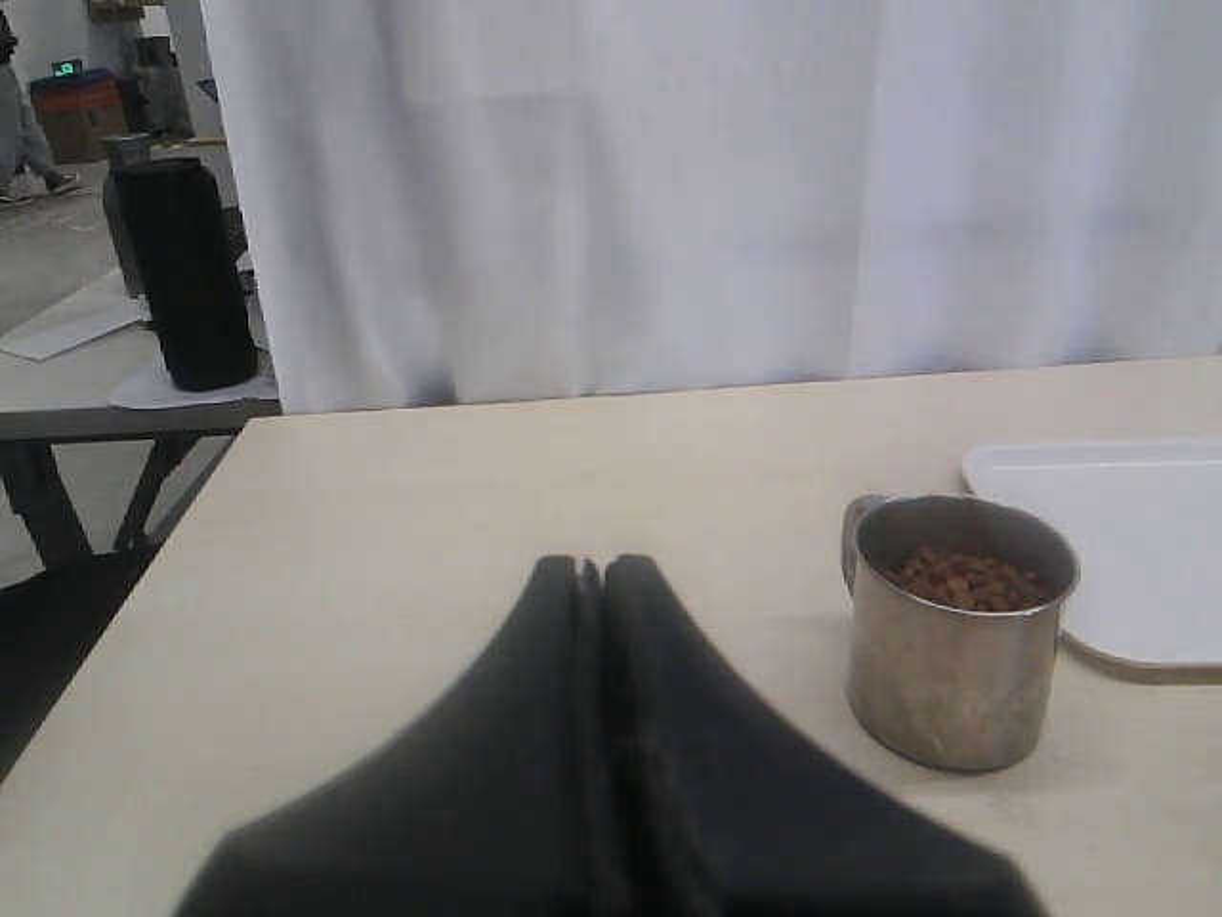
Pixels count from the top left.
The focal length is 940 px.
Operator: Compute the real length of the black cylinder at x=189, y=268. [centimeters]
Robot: 18.5 cm
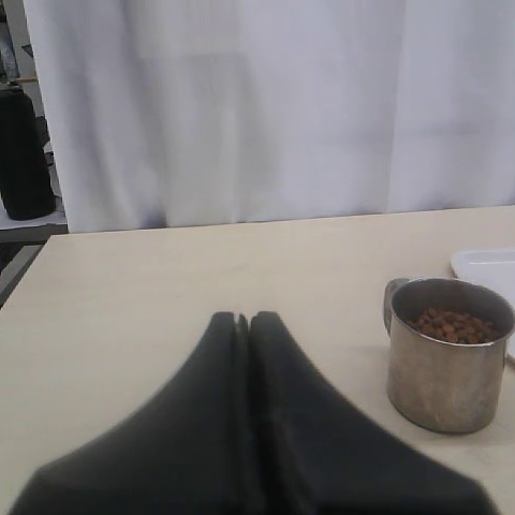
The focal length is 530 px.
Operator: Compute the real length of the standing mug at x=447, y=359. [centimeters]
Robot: 10.7 cm
